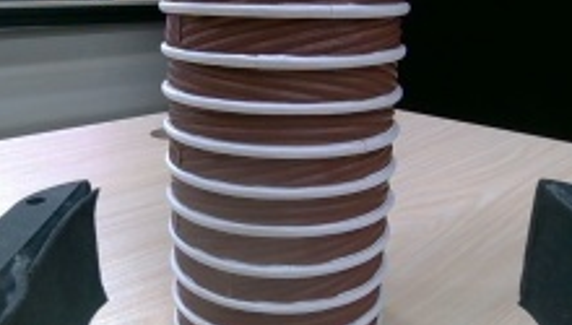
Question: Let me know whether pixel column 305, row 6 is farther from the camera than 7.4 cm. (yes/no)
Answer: Yes.

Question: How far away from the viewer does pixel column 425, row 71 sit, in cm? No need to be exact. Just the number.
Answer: 78

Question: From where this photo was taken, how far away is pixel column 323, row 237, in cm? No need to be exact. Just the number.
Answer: 19

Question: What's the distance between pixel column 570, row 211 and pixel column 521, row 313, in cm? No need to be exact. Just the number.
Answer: 17

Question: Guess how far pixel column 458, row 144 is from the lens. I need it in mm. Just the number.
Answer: 520

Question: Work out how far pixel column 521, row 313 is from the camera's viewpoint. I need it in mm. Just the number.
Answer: 247

